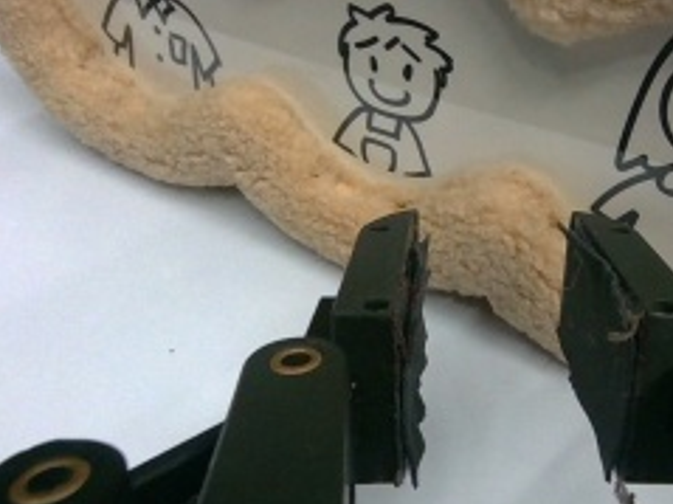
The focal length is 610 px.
Question: Which is nearest the camera out of the spot at [637, 178] and the fleecy tan case at [263, 173]?
Answer: spot at [637, 178]

Question: Next, the distance between the spot at [353, 316] and the fleecy tan case at [263, 173]. In centimetres, please. Digits only.
Answer: 11.7

Question: Tell me if the spot at [159, 35] is nearer to the camera than 40cm.
Answer: yes

